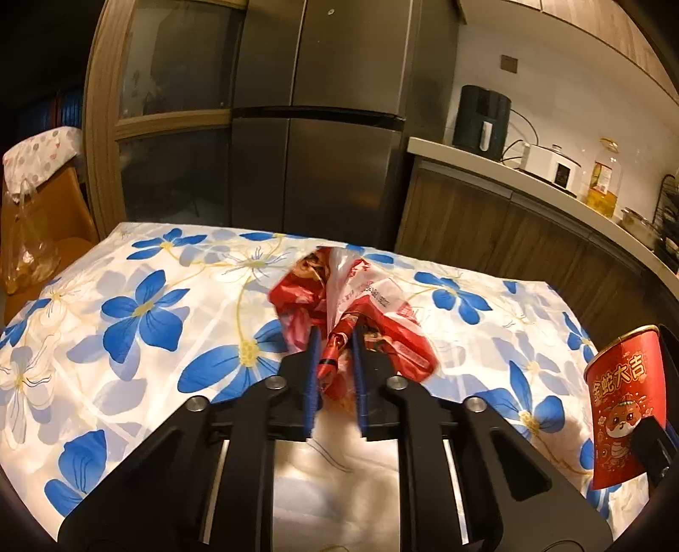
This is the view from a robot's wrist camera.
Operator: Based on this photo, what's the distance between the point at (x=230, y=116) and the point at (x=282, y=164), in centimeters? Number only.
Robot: 41.4
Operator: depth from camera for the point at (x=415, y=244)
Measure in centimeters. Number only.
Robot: 83.0
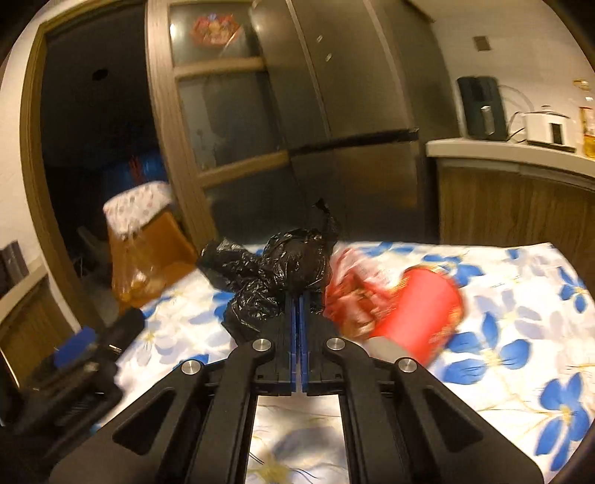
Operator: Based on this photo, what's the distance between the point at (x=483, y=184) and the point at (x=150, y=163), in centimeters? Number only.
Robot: 509.9
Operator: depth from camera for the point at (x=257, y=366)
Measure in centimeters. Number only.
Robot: 7.6
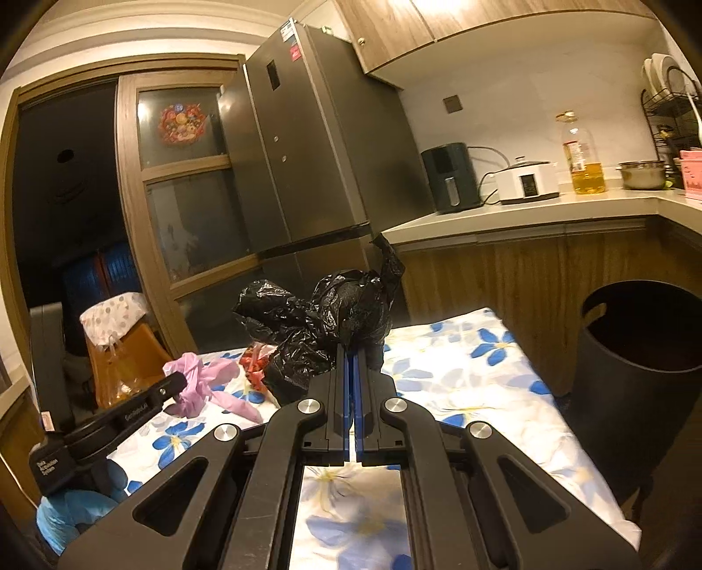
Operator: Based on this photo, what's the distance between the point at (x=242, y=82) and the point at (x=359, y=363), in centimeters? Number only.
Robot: 143.0
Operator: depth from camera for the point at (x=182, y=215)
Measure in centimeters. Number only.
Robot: 115.1
